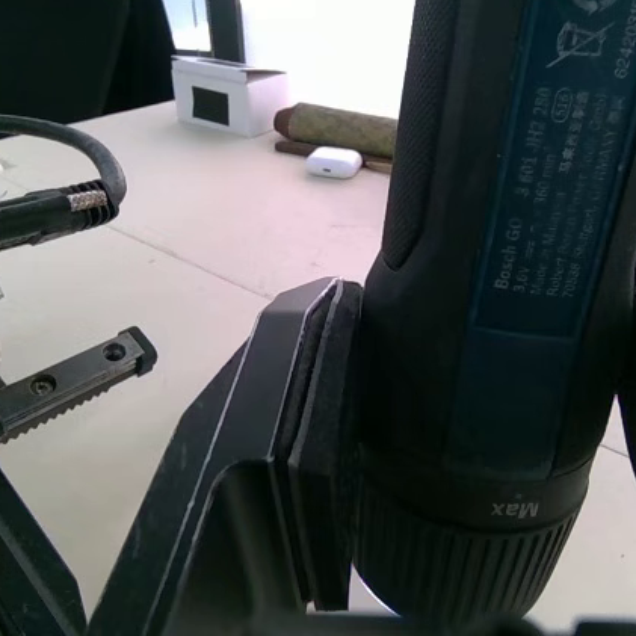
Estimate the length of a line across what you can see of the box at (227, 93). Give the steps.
Actual span ≈ 7.2 cm
Edges: (221, 128), (233, 64)
Apparent span = sqrt((233 - 221)^2 + (128 - 64)^2) = 65 px
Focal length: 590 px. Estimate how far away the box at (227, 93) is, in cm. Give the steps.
Distance = focal length * actual span / apparent span = 590 * 7.2 / 65 = 65.4 cm
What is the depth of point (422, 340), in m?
0.07
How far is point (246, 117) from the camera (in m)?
0.65
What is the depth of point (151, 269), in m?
0.39
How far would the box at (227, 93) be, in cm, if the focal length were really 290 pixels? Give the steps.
Distance = focal length * actual span / apparent span = 290 * 7.2 / 65 = 32.1 cm
